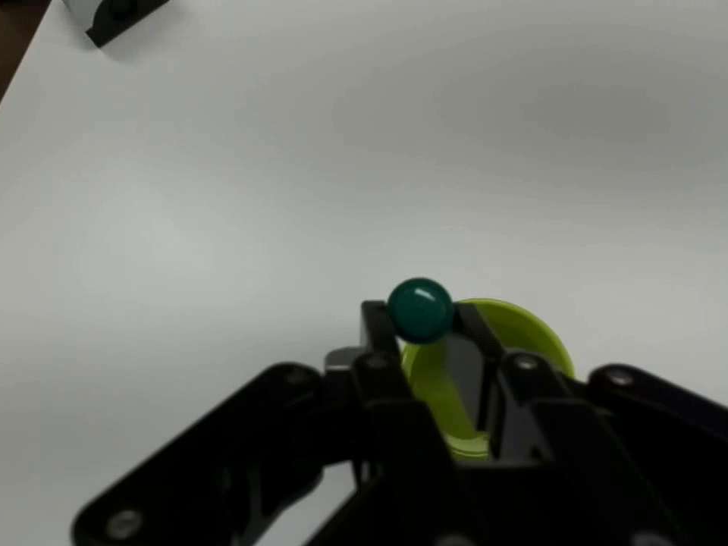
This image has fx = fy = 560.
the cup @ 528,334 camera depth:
29 cm
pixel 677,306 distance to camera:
37 cm
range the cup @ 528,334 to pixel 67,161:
40 cm
